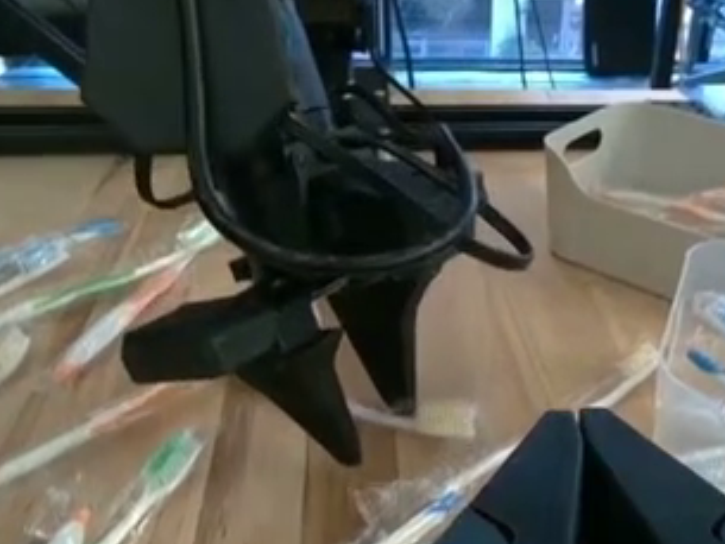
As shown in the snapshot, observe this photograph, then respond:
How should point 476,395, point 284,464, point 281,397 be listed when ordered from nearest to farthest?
point 281,397, point 284,464, point 476,395

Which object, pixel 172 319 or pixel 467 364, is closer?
pixel 172 319

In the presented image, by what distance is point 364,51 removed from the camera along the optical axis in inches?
28.10

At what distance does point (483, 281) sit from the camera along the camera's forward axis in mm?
513

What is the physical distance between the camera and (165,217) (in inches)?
23.76

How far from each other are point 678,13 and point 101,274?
223.4 cm

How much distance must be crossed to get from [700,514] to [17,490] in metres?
0.362

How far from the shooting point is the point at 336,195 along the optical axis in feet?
1.073

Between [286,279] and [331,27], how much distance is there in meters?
0.383

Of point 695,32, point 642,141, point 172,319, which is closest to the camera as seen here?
point 172,319

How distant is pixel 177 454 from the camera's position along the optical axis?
379 mm

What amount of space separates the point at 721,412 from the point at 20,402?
13.77 inches

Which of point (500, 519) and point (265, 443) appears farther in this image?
point (265, 443)

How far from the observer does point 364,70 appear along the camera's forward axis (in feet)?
2.527

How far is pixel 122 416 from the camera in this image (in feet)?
1.343

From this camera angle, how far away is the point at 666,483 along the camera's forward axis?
75 millimetres

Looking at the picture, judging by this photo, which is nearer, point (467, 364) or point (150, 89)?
point (150, 89)

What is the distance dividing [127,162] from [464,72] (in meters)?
3.060

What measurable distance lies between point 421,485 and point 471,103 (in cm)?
49.0

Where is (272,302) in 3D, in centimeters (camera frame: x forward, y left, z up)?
(30.7, 3.3, -1.2)

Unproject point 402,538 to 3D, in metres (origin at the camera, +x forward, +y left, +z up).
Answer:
(0.323, -0.017, -0.112)

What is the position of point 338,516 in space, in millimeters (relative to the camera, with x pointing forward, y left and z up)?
(345, 9, -108)

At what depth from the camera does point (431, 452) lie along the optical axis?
1.233 feet
